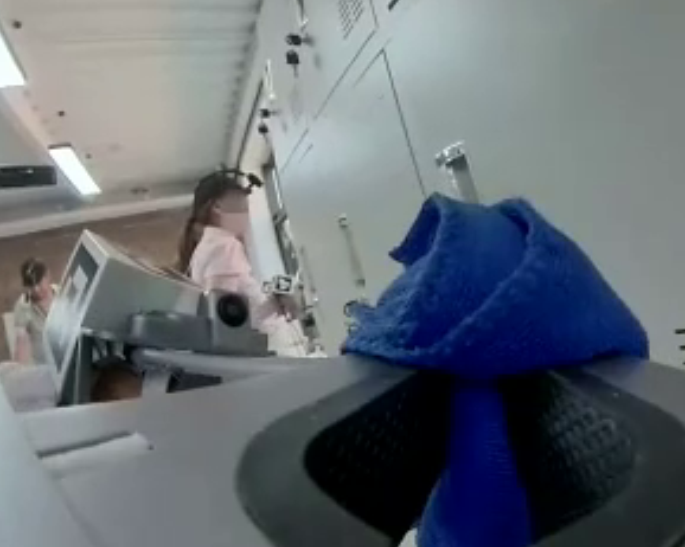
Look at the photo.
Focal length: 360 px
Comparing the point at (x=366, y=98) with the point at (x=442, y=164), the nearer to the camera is the point at (x=442, y=164).
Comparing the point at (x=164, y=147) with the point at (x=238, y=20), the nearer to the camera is the point at (x=238, y=20).
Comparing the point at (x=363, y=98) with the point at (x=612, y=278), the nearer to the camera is the point at (x=612, y=278).
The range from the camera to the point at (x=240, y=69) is 277.8 centimetres.
